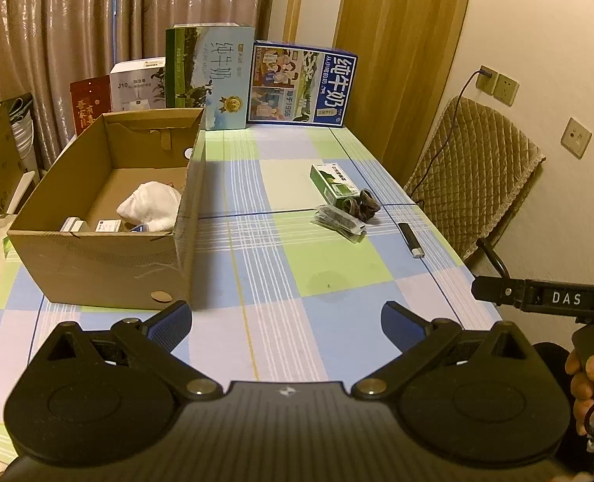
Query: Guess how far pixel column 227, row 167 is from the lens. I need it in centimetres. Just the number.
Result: 57.0
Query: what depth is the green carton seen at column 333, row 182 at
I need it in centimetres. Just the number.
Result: 52.8
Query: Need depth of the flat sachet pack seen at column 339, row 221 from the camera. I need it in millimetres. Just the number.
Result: 467
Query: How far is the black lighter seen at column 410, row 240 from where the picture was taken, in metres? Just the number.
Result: 0.481
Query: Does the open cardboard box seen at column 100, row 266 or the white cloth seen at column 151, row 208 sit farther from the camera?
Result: white cloth
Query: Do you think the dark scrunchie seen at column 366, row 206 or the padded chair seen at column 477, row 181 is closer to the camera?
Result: dark scrunchie
